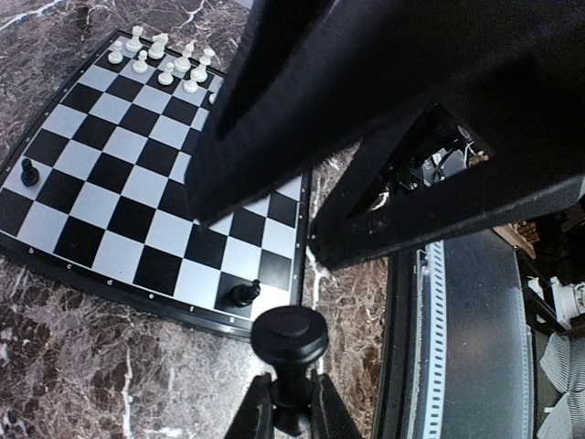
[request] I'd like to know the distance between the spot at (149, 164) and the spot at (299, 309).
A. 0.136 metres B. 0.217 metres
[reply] B. 0.217 metres
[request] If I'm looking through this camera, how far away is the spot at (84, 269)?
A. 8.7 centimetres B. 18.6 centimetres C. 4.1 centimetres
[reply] B. 18.6 centimetres
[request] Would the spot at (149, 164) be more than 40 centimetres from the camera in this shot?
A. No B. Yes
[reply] A. No
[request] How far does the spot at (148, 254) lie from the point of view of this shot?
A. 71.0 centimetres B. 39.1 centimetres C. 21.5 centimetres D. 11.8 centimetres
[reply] C. 21.5 centimetres
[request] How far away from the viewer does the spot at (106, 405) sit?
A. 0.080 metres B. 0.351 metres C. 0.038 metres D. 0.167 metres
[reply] D. 0.167 metres
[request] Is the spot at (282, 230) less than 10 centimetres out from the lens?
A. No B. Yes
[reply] A. No
